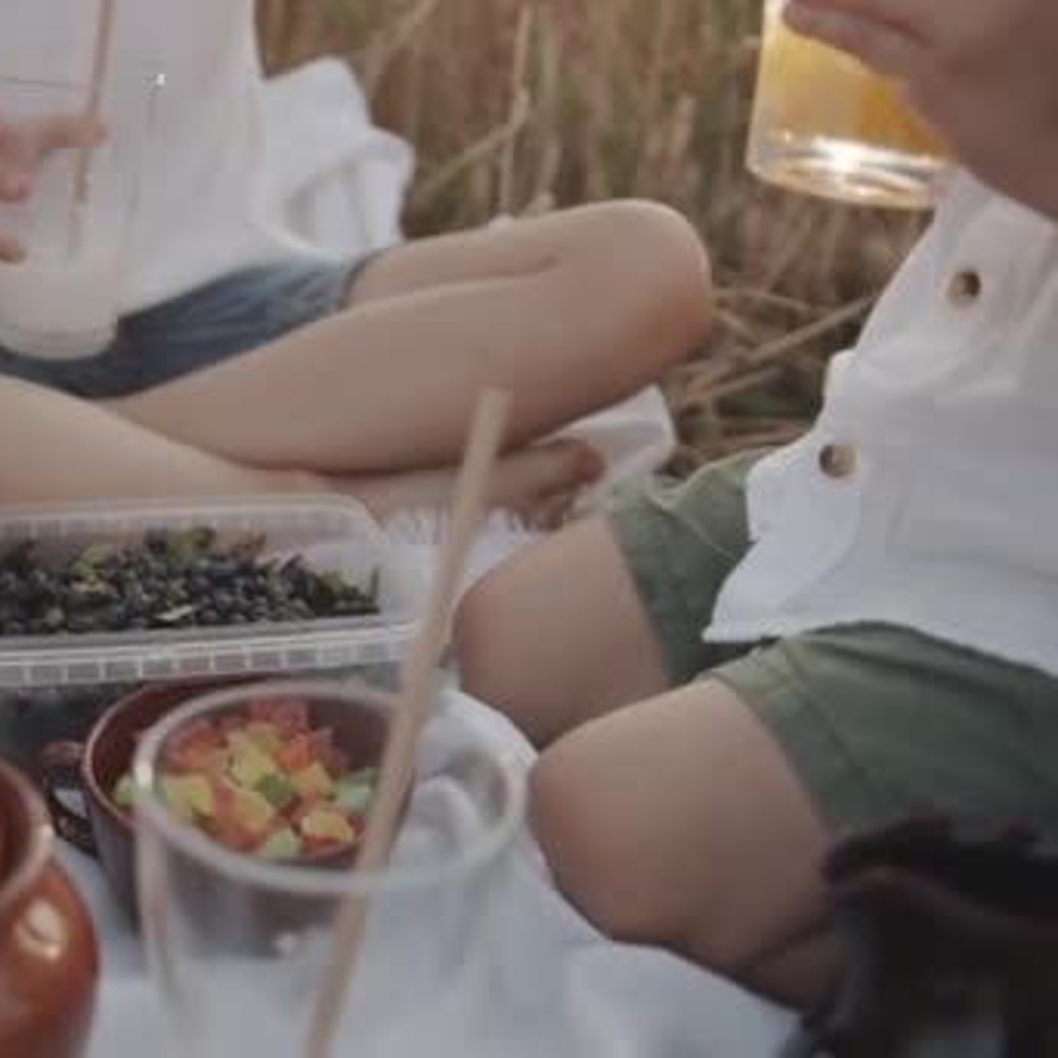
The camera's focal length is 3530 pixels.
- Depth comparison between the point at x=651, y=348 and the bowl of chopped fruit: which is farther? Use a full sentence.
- Of the two, the point at x=651, y=348 and the bowl of chopped fruit, the farther is the point at x=651, y=348.
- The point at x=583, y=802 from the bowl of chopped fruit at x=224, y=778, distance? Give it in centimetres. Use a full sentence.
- The Euclidean distance from the point at x=583, y=802 to the bowl of chopped fruit at x=224, y=778 measures 14.9 cm.
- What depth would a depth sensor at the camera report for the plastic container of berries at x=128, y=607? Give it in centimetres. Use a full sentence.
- The camera is separated from the plastic container of berries at x=128, y=607 by 119.1 cm.
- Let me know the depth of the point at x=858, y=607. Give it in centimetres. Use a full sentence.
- The estimated depth of the point at x=858, y=607 from the camera is 111.1 cm.
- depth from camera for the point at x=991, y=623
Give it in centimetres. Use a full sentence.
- The z-distance from the camera to the point at x=991, y=623 is 108.3 cm.
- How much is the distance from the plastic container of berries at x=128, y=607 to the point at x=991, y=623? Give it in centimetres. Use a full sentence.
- In the real scene, the plastic container of berries at x=128, y=607 and the point at x=991, y=623 are separated by 28.6 cm, point to point.
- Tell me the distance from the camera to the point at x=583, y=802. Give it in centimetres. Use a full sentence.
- The range from the camera to the point at x=583, y=802 is 110.8 cm.
